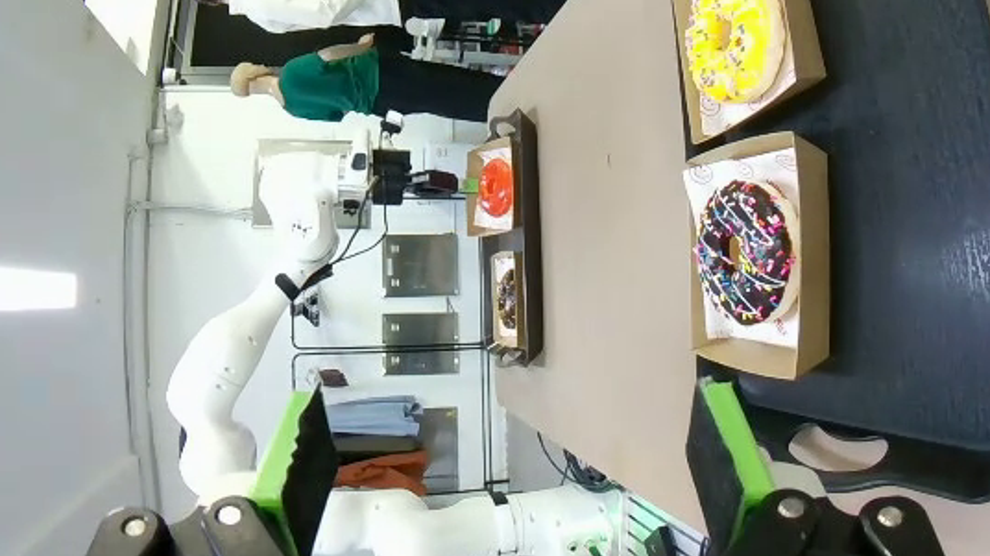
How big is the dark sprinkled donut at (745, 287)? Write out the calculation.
Real size ≈ 9.1 cm
Edge pixels: (746, 181), (746, 324)
Size in pixels = 324 − 181 = 143 px
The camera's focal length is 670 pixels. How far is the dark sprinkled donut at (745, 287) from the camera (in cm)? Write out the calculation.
Distance from the camera = focal length × real size / size in pixels = 670 × 9.1 / 143 = 42.6 cm
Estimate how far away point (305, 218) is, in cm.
101.7
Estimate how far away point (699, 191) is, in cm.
45.1
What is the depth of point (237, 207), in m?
4.25
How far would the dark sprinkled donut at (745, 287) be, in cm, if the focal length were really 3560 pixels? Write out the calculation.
Distance from the camera = focal length × real size / size in pixels = 3560 × 9.1 / 143 = 226.5 cm
